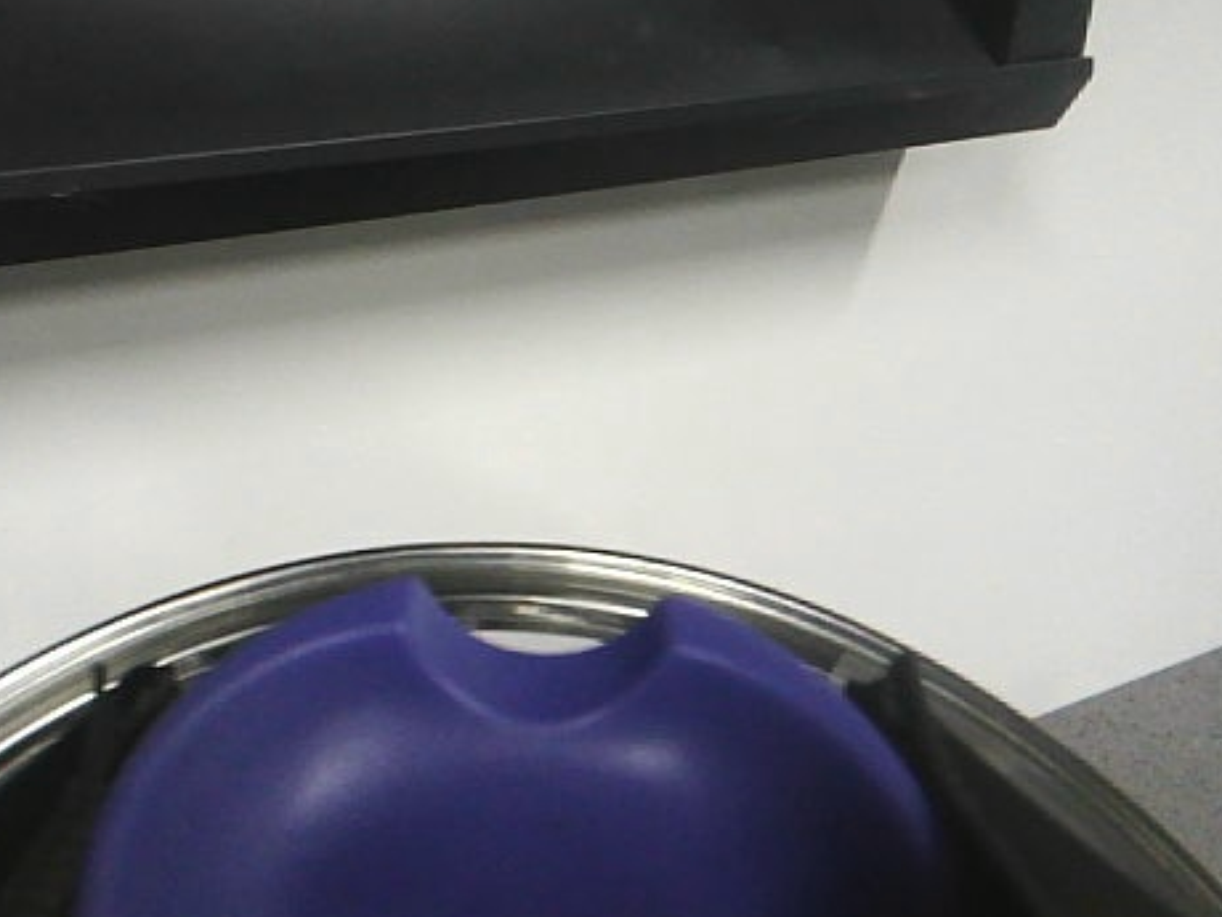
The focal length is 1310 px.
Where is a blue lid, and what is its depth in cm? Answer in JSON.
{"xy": [407, 851], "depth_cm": 8.8}
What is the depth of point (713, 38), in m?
0.363
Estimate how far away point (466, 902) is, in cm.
8.7
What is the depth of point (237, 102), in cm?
30.4
